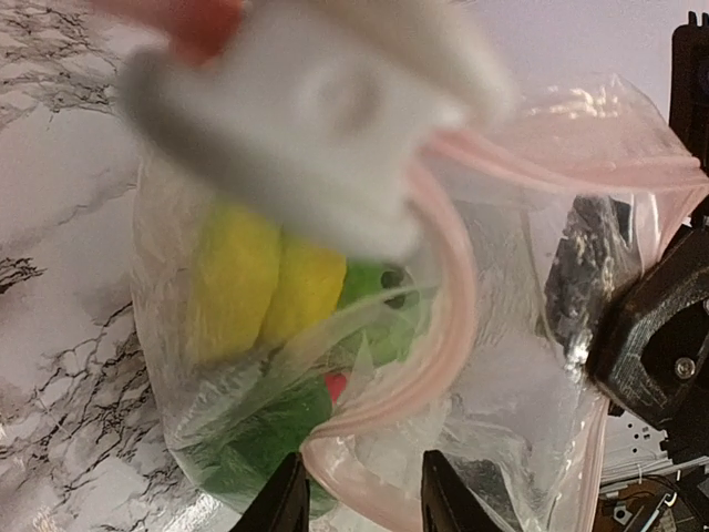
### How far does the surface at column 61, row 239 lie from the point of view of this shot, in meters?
approx. 0.156 meters

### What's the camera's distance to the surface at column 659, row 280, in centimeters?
approx. 6.1 centimeters

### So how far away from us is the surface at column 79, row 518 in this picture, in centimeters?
approx. 11.9 centimeters

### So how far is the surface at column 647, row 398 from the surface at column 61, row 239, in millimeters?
approx. 258 millimeters

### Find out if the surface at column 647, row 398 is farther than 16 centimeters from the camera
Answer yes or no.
no

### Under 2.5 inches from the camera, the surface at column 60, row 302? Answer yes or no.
no

